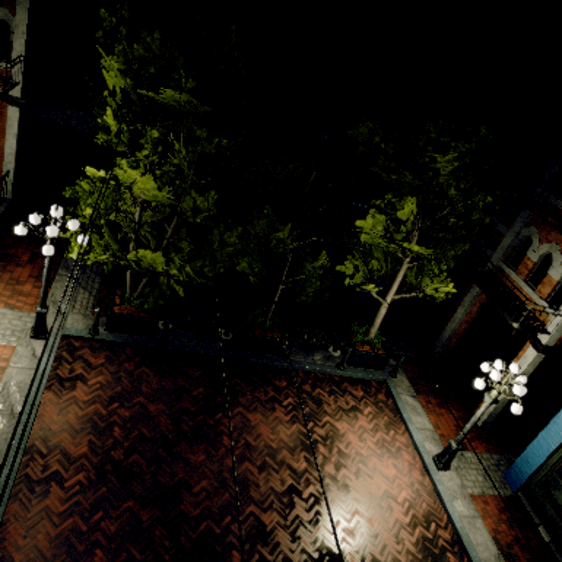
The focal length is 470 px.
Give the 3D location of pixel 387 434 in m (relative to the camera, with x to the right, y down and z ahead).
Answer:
(2.93, 4.18, 13.49)

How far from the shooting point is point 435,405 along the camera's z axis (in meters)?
15.1

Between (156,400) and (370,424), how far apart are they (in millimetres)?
5936

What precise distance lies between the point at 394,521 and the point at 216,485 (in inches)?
166

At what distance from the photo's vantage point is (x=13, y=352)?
1105cm

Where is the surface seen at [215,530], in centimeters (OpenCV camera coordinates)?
(-131, 485, 966)

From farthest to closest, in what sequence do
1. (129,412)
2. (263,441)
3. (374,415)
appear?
(374,415) > (263,441) > (129,412)

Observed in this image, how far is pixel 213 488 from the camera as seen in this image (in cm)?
1035

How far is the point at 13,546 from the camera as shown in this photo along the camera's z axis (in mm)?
8214

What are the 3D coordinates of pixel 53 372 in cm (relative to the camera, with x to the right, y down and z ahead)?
(-540, 213, 1117)

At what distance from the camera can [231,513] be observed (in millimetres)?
10058

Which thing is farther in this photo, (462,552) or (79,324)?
(79,324)

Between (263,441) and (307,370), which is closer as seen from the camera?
(263,441)

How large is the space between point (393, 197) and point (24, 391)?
385 inches

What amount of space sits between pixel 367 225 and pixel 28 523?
30.7ft

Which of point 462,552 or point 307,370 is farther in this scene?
point 307,370

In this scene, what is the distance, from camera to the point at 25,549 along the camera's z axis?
8239 millimetres

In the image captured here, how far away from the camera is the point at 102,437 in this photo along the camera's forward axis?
1035 cm

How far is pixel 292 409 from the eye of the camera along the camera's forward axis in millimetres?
12964

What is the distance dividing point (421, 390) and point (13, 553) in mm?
11563

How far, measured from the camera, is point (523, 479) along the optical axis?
1297cm

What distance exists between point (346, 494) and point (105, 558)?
541cm

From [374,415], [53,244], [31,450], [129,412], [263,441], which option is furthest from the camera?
[374,415]
